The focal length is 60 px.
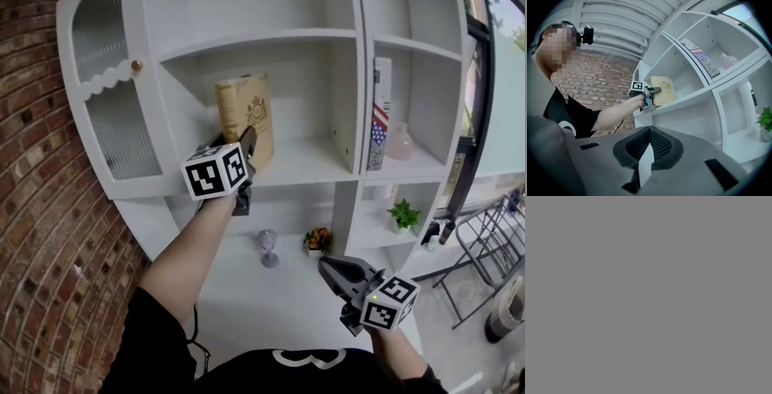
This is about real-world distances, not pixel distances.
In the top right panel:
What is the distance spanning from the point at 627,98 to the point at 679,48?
81.7cm

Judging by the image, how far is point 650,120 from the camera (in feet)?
2.454

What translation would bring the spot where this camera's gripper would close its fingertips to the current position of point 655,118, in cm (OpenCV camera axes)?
(8.5, 22.3, 63.3)

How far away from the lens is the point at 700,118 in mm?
343

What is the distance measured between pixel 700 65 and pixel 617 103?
0.861m

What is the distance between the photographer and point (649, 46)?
1086mm

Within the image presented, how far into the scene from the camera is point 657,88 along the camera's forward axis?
1.161 feet

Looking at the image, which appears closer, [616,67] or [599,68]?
[599,68]

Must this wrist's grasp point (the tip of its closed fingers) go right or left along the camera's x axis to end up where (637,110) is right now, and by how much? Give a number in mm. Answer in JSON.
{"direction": "left", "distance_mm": 112}

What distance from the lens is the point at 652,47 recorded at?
512 mm

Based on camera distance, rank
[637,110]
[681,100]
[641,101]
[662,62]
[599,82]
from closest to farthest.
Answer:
1. [681,100]
2. [641,101]
3. [662,62]
4. [637,110]
5. [599,82]

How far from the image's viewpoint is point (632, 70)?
1096 mm

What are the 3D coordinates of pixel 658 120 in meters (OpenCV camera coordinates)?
(0.108, 0.291, 0.695)

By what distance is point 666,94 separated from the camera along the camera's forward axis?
379 mm

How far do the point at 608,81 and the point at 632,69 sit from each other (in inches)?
22.37

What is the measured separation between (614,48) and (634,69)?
62.2 cm

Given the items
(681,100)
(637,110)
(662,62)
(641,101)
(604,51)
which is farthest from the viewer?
(604,51)

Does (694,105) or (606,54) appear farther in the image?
(606,54)

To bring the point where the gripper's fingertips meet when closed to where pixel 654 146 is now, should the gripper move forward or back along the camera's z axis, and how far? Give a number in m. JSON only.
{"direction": "back", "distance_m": 0.025}

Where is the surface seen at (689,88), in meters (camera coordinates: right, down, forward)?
(0.310, -0.071, 0.405)

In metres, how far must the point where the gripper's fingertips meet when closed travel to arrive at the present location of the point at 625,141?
0.056

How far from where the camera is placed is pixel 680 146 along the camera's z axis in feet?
0.152

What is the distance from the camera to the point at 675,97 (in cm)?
39.8

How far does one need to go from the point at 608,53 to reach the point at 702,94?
1.596 m

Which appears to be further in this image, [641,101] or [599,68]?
[599,68]

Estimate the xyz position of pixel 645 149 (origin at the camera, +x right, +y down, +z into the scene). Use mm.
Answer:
(-9, 94, 83)

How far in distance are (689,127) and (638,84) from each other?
523 mm
